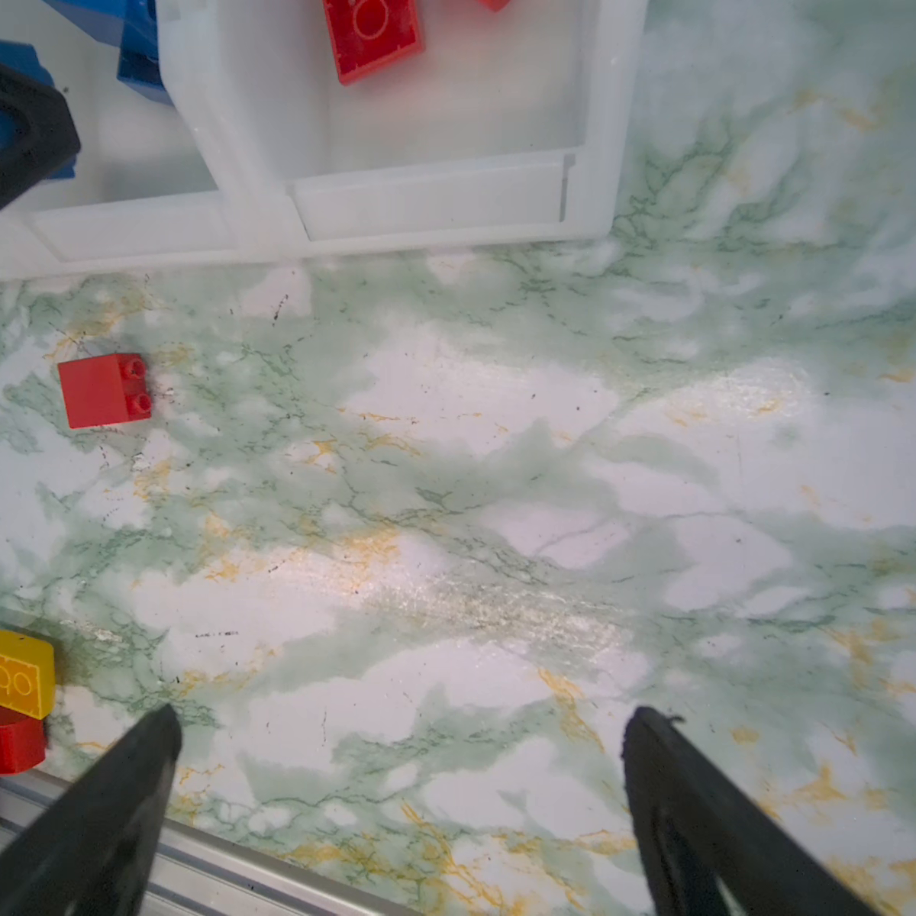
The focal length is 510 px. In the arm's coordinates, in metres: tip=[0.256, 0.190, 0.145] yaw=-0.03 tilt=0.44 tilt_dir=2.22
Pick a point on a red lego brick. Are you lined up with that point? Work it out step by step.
Red lego brick: pixel (104, 383)
Spot straight below the gripper: (477, 530)
Error right in the image ≈ -0.184 m
Error up in the image ≈ 0.060 m
Image right, in the arm's axes = (cos(yaw), sin(yaw)) = (cos(-0.03), sin(-0.03)) = (1.000, -0.030)
Image up, in the arm's axes = (-sin(yaw), cos(yaw)) = (0.030, 1.000)
Move = error right × image right + error up × image up = -0.184 × (1.000, -0.030) + 0.060 × (0.030, 1.000) = (-0.182, 0.066) m
New position = tip + move = (0.256, 0.190) + (-0.182, 0.066) = (0.074, 0.256) m
Distance to move = √((-0.182)² + 0.066²) = 0.194 m
Lined up (within 0.02 m)? 0.194 ≥ 0.02, so no
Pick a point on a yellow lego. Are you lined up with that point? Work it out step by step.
Yellow lego: pixel (7, 662)
Spot straight below the gripper: (477, 530)
Error right in the image ≈ -0.267 m
Error up in the image ≈ -0.091 m
Image right, in the arm's axes = (cos(yaw), sin(yaw)) = (cos(-0.03), sin(-0.03)) = (1.000, -0.030)
Image up, in the arm's axes = (-sin(yaw), cos(yaw)) = (0.030, 1.000)
Move = error right × image right + error up × image up = -0.267 × (1.000, -0.030) + (-0.091) × (0.030, 1.000) = (-0.270, -0.083) m
New position = tip + move = (0.256, 0.190) + (-0.270, -0.083) = (-0.014, 0.107) m
Distance to move = √((-0.270)² + (-0.083)²) = 0.282 m
Lined up (within 0.02 m)? 0.282 ≥ 0.02, so no
